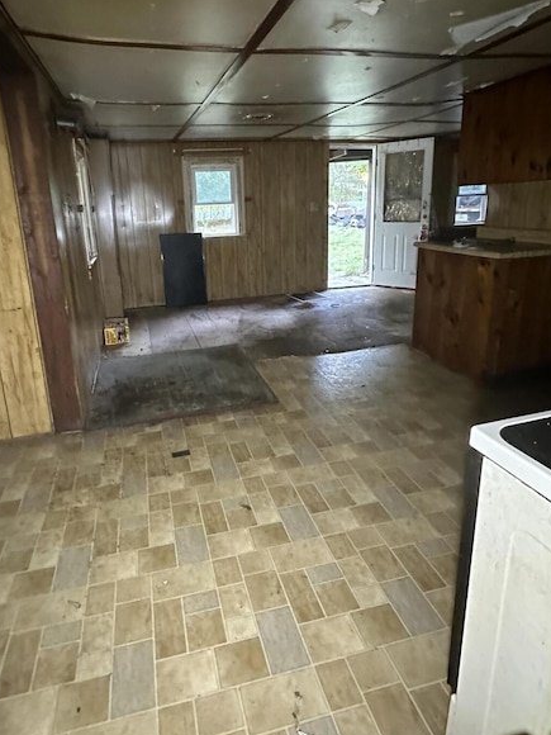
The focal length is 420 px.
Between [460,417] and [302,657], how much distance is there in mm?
1890

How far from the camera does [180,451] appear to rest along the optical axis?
2513 mm

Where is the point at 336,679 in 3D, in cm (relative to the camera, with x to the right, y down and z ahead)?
(17, 94, 146)

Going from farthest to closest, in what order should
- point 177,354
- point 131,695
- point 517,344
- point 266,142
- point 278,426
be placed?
point 266,142
point 177,354
point 517,344
point 278,426
point 131,695

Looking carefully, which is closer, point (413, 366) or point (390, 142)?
point (413, 366)

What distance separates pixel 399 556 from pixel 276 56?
2.51 m

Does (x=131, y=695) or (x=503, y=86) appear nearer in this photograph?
(x=131, y=695)

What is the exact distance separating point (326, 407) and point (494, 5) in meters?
2.30

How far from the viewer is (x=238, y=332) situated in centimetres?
452

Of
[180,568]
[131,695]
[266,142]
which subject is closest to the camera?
[131,695]

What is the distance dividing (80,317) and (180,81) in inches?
69.9

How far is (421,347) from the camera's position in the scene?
13.0 feet

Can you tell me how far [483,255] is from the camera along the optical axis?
3059 millimetres

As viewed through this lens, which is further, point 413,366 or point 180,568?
point 413,366

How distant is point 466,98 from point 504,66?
0.80 meters

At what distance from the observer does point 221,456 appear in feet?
8.11

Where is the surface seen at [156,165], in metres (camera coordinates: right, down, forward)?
(-1.58, -2.69, 5.06)

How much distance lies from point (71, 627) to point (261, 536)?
31.2 inches

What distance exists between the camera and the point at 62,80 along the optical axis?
2.26 meters

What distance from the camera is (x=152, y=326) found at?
15.7 ft

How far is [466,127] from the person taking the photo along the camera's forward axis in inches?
134

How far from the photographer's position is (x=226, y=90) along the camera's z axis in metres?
2.70

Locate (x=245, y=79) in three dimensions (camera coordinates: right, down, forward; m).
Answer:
(-0.20, -1.89, 2.47)
